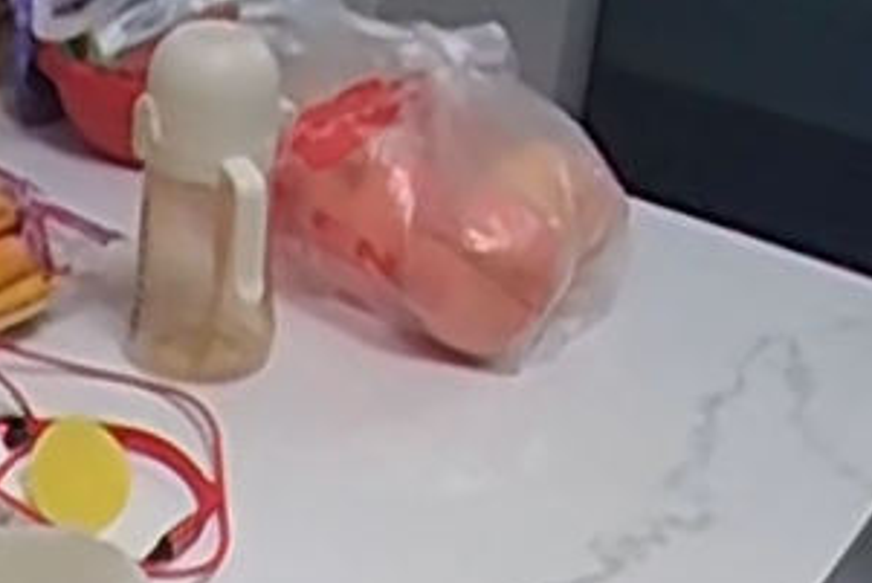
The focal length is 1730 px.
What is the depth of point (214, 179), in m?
0.822
